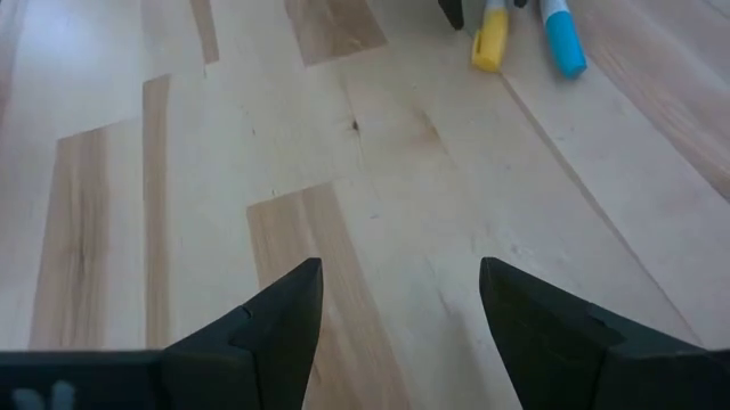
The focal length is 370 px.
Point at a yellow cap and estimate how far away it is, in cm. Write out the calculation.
Pixel: (491, 39)
Edges: (476, 36), (505, 41)
Span in pixels = √((505 - 476)² + (41 - 36)²) = 29 px
Real span ≈ 1.5 cm
Depth = focal length × real span / span in pixels = 370 × 1.5 / 29 = 19.1 cm
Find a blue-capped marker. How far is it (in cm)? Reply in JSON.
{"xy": [561, 30], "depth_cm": 17.8}
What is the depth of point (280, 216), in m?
0.15
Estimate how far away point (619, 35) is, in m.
0.19
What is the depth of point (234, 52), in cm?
20.7
